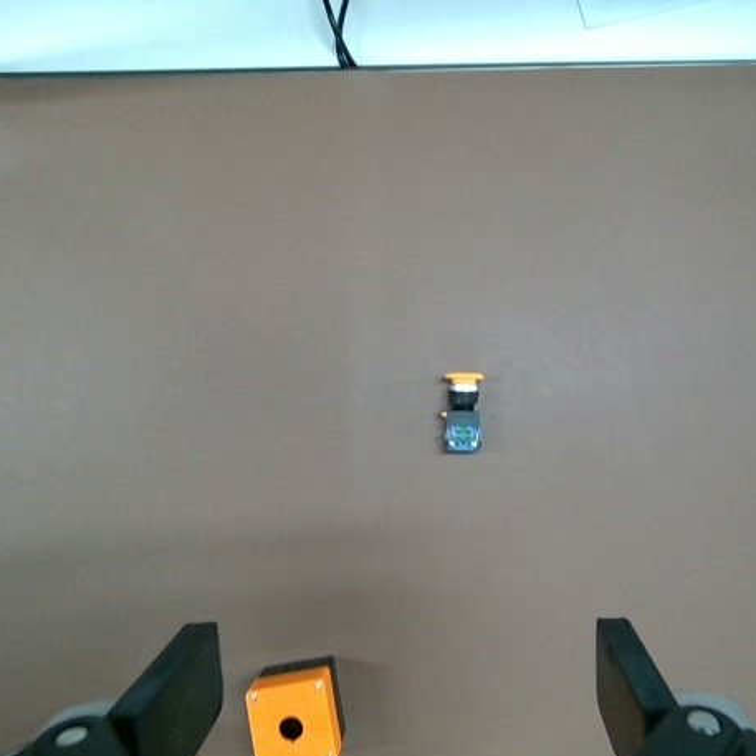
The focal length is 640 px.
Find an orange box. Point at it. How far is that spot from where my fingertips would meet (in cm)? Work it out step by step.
Where the fingertips would meet: at (408, 632), depth ≈ 16.4 cm
Orange box: at (293, 698), depth ≈ 57.0 cm
Ahead = object depth - fingertip depth = 57.0 - 16.4 = 40.6 cm
Right of the fingertips ≈ -13.0 cm
Down from the fingertips ≈ 20.8 cm
Straight-line distance = sqrt(ahead^2 + right^2 + down^2) = sqrt(40.6^2 + (-13.0)^2 + 20.8^2) = 47.4 cm
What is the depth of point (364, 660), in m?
0.633
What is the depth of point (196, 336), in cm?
64.4
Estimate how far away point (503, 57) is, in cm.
66.5
